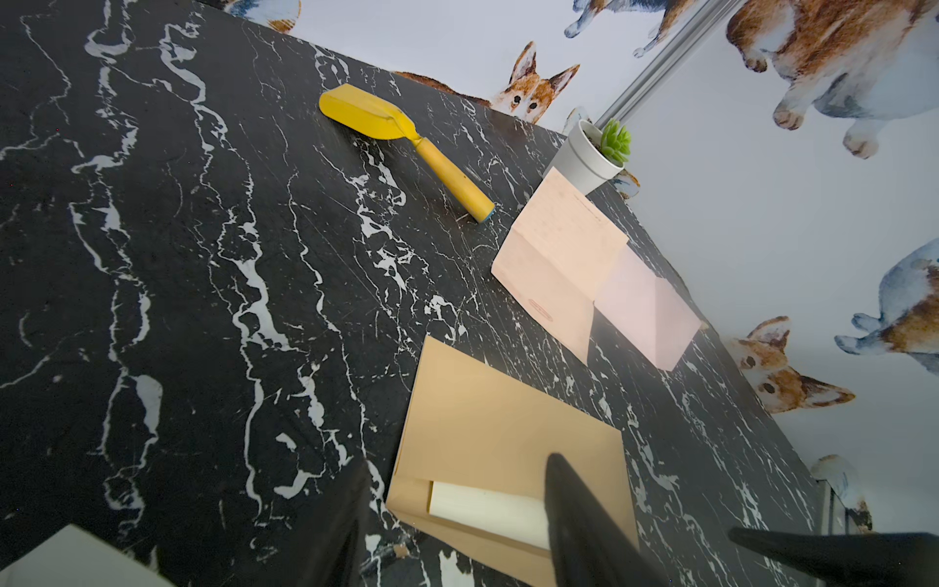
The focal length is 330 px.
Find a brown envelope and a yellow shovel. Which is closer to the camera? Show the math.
Brown envelope: pixel (484, 426), depth ≈ 24.1 cm
Yellow shovel: pixel (357, 108), depth ≈ 31.2 cm
Depths: 24.1 < 31.2
Closer: brown envelope
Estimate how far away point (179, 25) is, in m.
0.27
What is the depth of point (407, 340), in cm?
24.3
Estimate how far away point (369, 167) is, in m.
0.31
